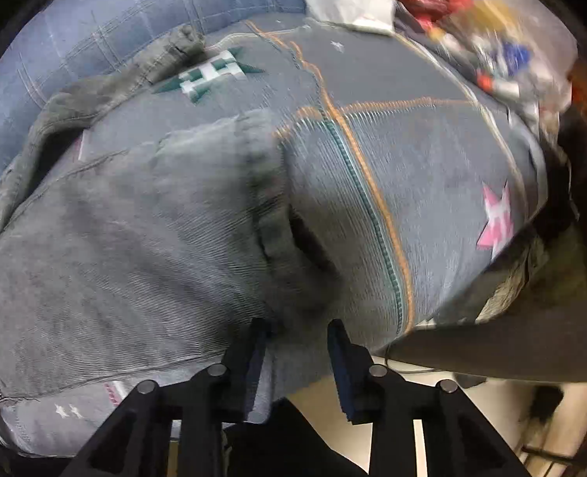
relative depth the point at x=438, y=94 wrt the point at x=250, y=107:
0.035 m
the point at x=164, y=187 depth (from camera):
0.137 m
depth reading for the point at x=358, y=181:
0.154 m
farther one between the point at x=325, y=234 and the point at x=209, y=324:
the point at x=325, y=234
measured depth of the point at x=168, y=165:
0.141 m
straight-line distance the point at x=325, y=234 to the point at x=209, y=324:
0.085 m
